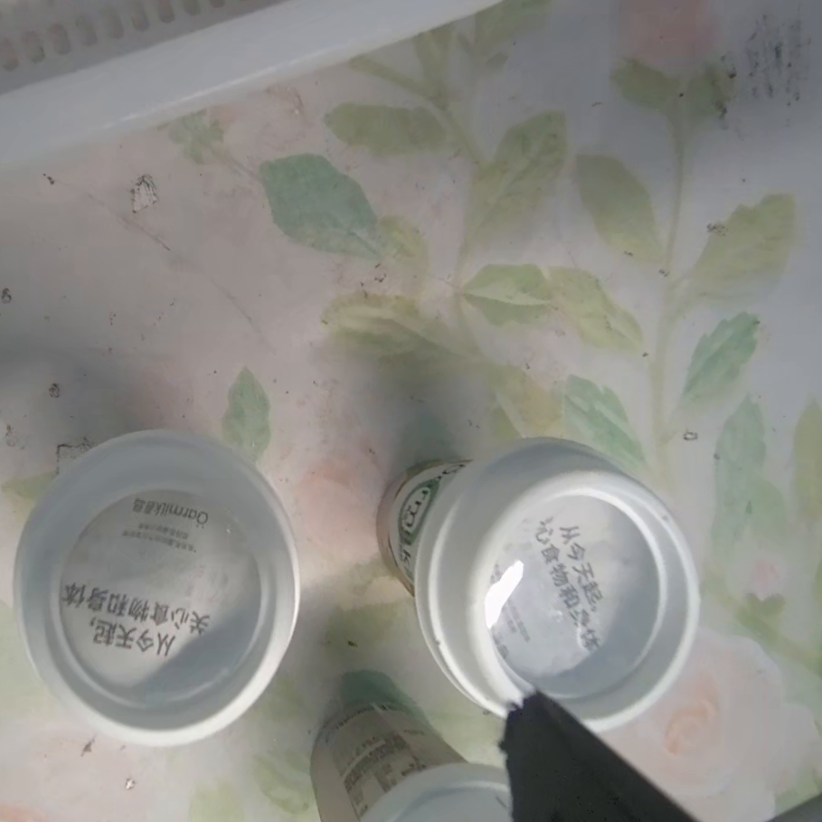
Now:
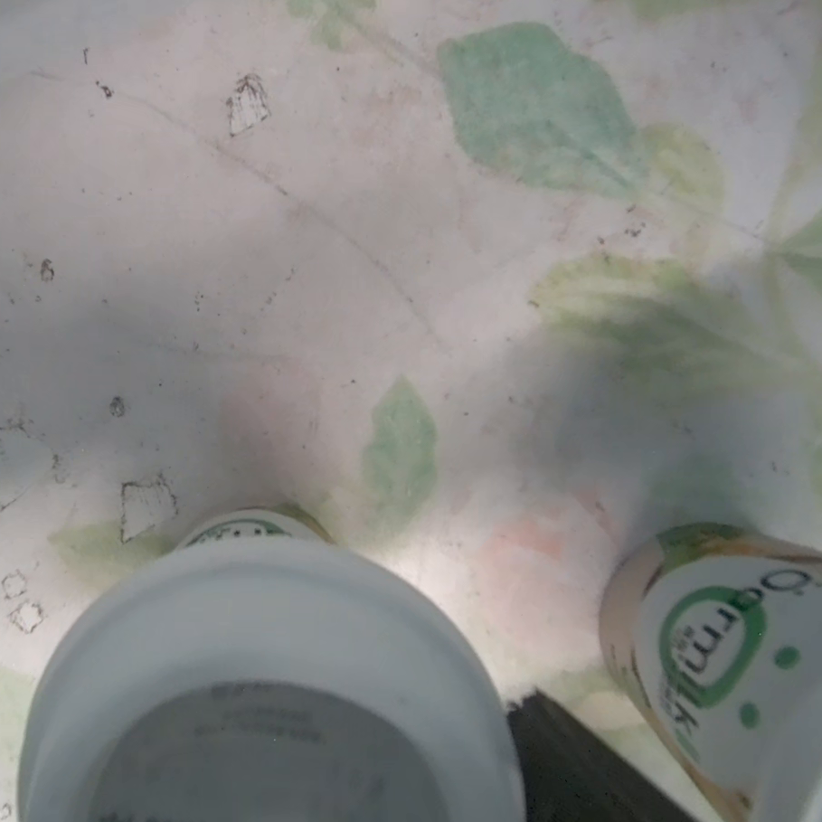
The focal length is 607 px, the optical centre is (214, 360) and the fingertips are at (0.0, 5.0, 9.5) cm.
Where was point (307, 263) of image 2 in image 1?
[183, 294]
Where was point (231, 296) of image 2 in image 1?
[133, 315]
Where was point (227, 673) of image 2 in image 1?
[142, 487]
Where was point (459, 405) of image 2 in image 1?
[283, 387]
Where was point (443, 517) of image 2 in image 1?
[276, 462]
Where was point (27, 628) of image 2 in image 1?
out of view
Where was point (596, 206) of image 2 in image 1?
[357, 263]
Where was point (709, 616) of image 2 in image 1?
[418, 496]
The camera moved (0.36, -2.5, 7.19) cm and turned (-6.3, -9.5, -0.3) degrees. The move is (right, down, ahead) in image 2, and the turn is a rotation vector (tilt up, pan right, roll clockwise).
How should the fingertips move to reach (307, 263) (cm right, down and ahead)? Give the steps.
In image 1: (183, 294)
Lens distortion: small
Without the rotation = (183, 294) rotated by (6.3, 9.5, 0.3) degrees = (285, 225)
Disparity in y = 225 − 263 = -38 px
Pixels from centre = 225 − 360 = -135 px
Depth = (focal length × move down − pixels from centre × move ahead) / disparity = (607 × (-2.5) − (-135) × 7.19) / (-38) = (-1517.5 − (-970.65)) / (-38) = -546.85 / (-38) = 14.4 cm
Right of the camera = (x − centre x) × depth / focal length = (307 − 214) × 14.4 / 607 = 2.2 cm
Down from the camera = (y − centre y) × depth / focal length = (263 − 360) × 14.4 / 607 = -2.3 cm
From the fingertips = (right, down, depth) − fingertips = (2.2, -2.3, 14.4) − (0.0, 5.0, 9.5) = (2.2, -7.3, 4.9) cm
Between the fingers? no
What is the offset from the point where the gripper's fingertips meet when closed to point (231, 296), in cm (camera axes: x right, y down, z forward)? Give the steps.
In image 1: (133, 315)
Lens distortion: small
Without the rotation = (133, 315) rotated by (6.3, 9.5, 0.3) degrees = (234, 247)
Disparity in y = 247 − 296 = -49 px
Pixels from centre = 247 − 360 = -113 px
Depth = (focal length × move down − pixels from centre × move ahead) / disparity = (607 × (-2.5) − (-113) × 7.19) / (-49) = (-1517.5 − (-812.47)) / (-49) = -705.03 / (-49) = 14.4 cm
Right of the camera = (x − centre x) × depth / focal length = (231 − 214) × 14.4 / 607 = 0.4 cm
Down from the camera = (y − centre y) × depth / focal length = (296 − 360) × 14.4 / 607 = -1.5 cm
From the fingertips = (right, down, depth) − fingertips = (0.4, -1.5, 14.4) − (0.0, 5.0, 9.5) = (0.4, -6.5, 4.9) cm
Between the fingers? no
